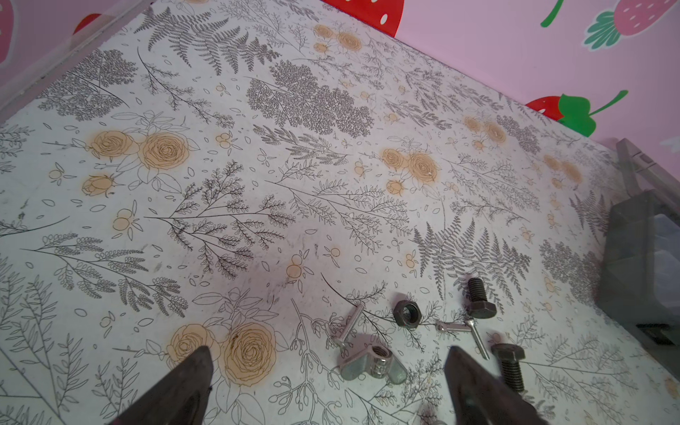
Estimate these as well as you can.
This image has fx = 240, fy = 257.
How far apart are the black nut at (406, 312) and the spot at (184, 129) in real space, point to point, in centimetres? Roughly is fine.
roughly 27 cm
Let me know the depth of the silver screw at (350, 323). I need it in centimetres. Roughly is fine.
roughly 20 cm
distance camera the table at (258, 184)
I need it in centimetres. Roughly is fine.
roughly 23 cm
What distance is the silver wing nut at (371, 364) from the camera at, in centimetres? Roughly is fine.
roughly 18 cm
For this image, determine the depth of the black nut at (406, 312). I need it in centimetres. Roughly is fine.
roughly 21 cm
Depth of the spot at (184, 129) from the viewer, in centimetres? Roughly is fine.
roughly 23 cm
What distance separates the table at (258, 184) from the spot at (309, 284), in centimetres? Roughly is fine.
roughly 10 cm
